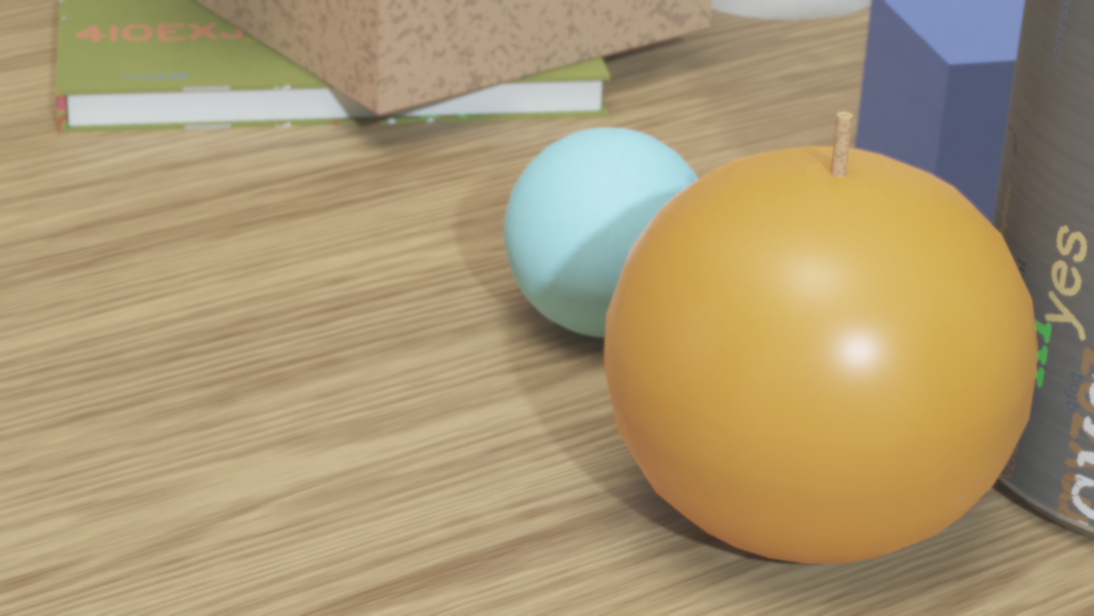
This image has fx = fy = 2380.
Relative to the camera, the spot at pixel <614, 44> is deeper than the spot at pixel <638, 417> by 180 mm.
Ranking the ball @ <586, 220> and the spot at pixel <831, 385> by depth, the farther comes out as the ball @ <586, 220>.
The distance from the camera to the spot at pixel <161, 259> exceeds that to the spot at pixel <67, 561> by 93 mm.
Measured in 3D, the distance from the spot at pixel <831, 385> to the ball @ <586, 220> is 91 mm.
